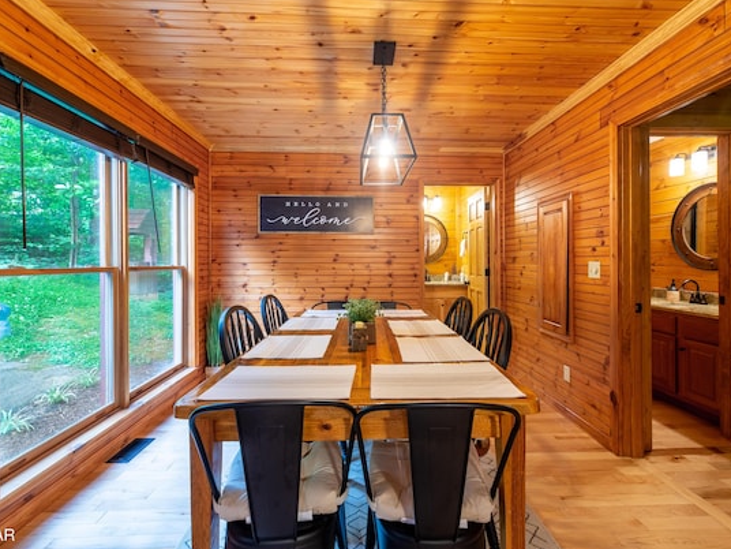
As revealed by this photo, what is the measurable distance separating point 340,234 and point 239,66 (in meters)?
2.17

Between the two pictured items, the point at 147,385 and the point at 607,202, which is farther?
the point at 147,385

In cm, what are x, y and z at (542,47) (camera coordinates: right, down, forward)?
(104, -133, 231)

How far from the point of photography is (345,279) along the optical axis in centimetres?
460

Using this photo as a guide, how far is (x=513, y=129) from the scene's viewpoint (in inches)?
150

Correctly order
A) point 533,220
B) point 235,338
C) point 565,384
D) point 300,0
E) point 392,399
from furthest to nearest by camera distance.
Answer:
point 533,220, point 565,384, point 235,338, point 300,0, point 392,399

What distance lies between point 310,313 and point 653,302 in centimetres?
310

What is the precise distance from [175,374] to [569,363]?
343 cm

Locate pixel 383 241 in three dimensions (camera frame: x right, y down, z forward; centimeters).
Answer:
(22, -38, 459)

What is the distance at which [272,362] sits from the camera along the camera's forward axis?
69.8 inches

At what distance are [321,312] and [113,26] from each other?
220cm

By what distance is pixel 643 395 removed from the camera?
2502 mm

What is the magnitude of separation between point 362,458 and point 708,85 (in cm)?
229

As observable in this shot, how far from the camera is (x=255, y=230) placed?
4.60 meters

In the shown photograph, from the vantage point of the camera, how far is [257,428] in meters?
1.14

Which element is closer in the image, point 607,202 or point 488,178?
point 607,202

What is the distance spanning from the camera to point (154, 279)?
3578 mm

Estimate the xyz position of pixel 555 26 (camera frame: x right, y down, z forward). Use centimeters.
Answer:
(102, -132, 210)

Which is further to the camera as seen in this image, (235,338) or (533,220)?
(533,220)

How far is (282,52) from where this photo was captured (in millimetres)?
2459

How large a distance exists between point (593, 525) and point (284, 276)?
11.7 feet

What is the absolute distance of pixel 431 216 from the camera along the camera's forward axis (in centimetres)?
650

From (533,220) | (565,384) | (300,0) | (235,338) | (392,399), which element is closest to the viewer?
(392,399)
